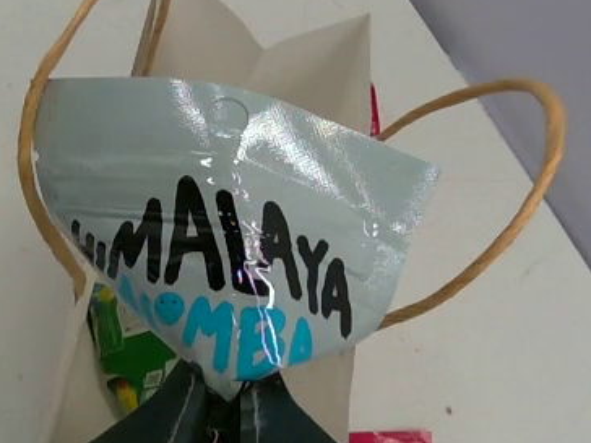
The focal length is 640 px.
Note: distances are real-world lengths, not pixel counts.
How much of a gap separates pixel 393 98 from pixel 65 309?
36.4 cm

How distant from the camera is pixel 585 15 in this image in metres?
0.558

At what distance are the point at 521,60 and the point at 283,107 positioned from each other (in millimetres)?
550

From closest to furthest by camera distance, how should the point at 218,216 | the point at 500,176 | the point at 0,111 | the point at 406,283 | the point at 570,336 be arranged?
the point at 218,216 < the point at 0,111 < the point at 406,283 < the point at 570,336 < the point at 500,176

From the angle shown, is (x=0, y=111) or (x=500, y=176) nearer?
(x=0, y=111)

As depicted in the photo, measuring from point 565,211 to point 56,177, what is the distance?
601 millimetres

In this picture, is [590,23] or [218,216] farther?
[590,23]

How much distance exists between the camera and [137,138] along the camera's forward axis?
0.128 m

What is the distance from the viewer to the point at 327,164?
133 mm

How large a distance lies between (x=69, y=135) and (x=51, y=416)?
0.338 meters

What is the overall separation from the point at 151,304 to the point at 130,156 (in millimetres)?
31

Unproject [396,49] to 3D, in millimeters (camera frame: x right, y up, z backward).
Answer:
(99, 168, -655)

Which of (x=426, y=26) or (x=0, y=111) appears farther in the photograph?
(x=426, y=26)

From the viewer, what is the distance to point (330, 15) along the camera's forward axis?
64.3 cm

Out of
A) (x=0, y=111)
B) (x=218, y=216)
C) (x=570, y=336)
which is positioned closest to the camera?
(x=218, y=216)

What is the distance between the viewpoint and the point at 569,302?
23.92 inches

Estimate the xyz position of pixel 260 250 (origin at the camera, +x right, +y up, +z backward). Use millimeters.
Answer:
(-7, -6, -131)

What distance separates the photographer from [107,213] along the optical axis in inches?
5.10

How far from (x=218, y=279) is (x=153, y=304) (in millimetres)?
15

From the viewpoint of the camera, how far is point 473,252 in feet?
1.942

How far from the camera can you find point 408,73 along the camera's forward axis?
64.8 cm

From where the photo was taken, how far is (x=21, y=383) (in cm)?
42.1

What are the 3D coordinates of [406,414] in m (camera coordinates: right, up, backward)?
(0.090, -0.157, -0.508)
